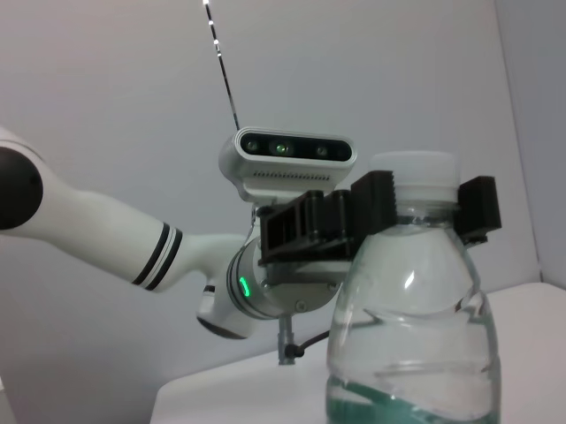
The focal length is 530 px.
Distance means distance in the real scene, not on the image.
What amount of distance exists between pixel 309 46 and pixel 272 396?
47.2 centimetres

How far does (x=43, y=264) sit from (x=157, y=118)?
25.0cm

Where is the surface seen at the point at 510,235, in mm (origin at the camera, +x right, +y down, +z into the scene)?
(342, 34, 832)

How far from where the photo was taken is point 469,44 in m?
0.79

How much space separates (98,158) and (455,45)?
530 millimetres

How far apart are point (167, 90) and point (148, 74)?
0.03 m

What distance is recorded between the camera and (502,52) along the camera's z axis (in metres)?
0.79

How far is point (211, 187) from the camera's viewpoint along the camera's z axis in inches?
29.94

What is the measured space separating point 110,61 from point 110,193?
0.18 meters

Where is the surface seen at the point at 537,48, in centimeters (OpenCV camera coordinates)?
(32.6, -21.7, 71.0)

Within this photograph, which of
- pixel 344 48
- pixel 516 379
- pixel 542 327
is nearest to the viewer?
pixel 516 379

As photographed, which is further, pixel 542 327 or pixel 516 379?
pixel 542 327

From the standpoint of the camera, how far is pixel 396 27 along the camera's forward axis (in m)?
0.77

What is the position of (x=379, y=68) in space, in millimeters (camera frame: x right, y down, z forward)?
(131, -209, 775)

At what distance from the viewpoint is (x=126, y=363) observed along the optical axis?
0.76 m

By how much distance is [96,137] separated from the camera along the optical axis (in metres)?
0.73

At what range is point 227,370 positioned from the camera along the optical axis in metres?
0.76

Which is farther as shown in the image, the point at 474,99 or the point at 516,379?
the point at 474,99

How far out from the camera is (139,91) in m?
0.73

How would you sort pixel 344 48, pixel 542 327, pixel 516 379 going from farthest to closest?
1. pixel 344 48
2. pixel 542 327
3. pixel 516 379

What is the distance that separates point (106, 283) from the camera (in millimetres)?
747

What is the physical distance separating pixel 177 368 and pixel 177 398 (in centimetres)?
7.2
